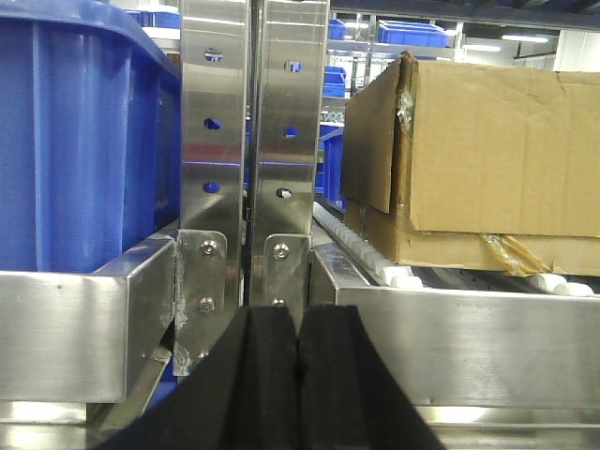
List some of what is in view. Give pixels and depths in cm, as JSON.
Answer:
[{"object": "flatter box", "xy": [450, 247], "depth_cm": 40.3}, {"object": "shelf lip", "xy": [487, 337], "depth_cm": 27.7}, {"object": "large box", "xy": [497, 141], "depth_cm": 43.1}]

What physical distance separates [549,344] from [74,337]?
0.27 metres

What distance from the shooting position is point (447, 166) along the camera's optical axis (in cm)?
42.1

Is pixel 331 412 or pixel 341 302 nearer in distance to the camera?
pixel 331 412

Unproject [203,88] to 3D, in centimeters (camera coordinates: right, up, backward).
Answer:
(-6.0, 8.2, -33.0)

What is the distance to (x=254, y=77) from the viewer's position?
1.118ft

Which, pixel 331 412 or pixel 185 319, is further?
pixel 185 319

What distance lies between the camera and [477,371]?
27.3 cm

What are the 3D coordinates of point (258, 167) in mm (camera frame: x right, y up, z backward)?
(-23, 29, -358)

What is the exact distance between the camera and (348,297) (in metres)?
0.28

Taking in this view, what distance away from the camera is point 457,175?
0.42m

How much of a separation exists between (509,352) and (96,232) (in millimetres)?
262

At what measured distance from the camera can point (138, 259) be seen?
278mm

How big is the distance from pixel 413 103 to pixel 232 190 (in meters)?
0.18

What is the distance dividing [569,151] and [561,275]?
0.426 feet

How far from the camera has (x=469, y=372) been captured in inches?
10.75

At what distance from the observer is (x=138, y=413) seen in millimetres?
285

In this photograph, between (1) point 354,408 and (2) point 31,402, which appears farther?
(2) point 31,402
